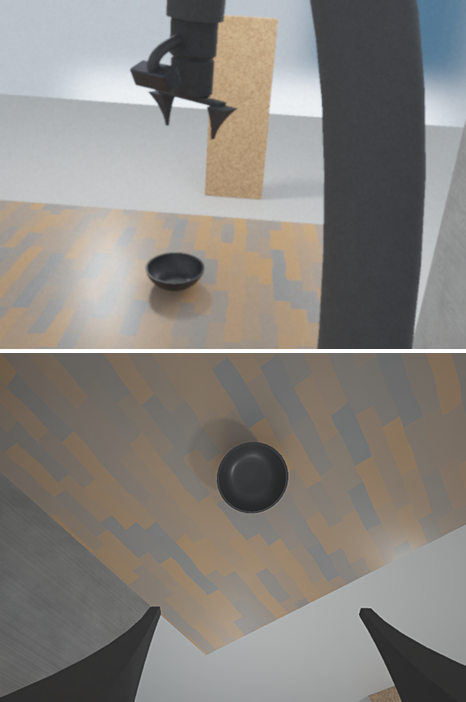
Between point column 225, row 379 and point column 354, row 520, the nearer to the camera turns out to be point column 225, row 379.
Looking at the bowl seen at column 252, row 477 and point column 457, row 536, the camera sits closer to the bowl seen at column 252, row 477.
From where the picture was taken, point column 194, row 556 is about 370 millimetres away.
The camera is separated from point column 420, row 508 by 338 millimetres.
Point column 328, row 686 has a depth from the camera of 1671 millimetres.
The camera sees point column 314, row 690 at a depth of 1688 millimetres.
